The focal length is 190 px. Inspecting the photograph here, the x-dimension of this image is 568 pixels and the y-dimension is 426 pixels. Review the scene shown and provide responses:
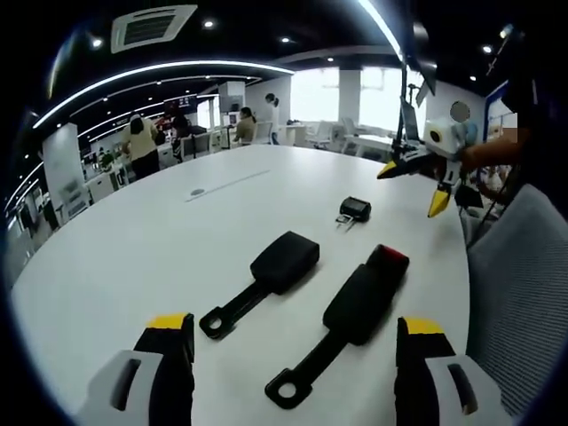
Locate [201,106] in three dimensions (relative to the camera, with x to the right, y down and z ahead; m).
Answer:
(-3.053, -4.055, 4.882)

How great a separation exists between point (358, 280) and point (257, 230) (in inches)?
7.27

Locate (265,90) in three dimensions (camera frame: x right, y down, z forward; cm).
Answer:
(-82.9, -442.4, 492.9)

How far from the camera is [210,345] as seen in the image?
144 millimetres

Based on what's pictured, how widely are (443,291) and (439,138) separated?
252mm

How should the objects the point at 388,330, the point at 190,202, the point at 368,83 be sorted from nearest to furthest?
the point at 388,330 → the point at 190,202 → the point at 368,83

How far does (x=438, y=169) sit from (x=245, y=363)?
412 mm

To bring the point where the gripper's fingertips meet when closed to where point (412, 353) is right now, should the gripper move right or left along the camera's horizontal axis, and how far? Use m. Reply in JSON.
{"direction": "right", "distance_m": 0.051}

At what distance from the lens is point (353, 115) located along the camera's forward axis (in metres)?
3.81

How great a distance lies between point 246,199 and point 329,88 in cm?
501.4

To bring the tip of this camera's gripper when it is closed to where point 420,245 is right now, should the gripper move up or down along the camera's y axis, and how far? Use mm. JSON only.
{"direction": "up", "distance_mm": 27}

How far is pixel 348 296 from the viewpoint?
0.16 m

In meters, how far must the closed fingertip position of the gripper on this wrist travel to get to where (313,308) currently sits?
0.08

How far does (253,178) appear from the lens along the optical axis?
51.6 cm

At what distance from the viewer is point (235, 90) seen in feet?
15.05

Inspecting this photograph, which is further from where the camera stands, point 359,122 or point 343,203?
point 359,122

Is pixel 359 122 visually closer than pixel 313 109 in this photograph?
Yes

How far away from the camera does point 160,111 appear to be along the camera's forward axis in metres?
4.08

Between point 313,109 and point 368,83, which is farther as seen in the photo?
point 313,109

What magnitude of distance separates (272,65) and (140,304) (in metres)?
5.81

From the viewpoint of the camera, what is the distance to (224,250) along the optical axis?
0.26m

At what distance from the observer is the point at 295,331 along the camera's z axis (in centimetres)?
16.3

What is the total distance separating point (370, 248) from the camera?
26.3 cm

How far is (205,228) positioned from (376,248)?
277 millimetres

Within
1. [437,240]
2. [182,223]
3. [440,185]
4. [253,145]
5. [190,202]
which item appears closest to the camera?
[440,185]

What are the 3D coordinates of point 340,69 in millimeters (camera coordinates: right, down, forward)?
(1234, -3949, 3382)

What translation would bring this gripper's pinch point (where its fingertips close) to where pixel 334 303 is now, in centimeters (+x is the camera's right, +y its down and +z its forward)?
(3.6, 1.3, 4.6)
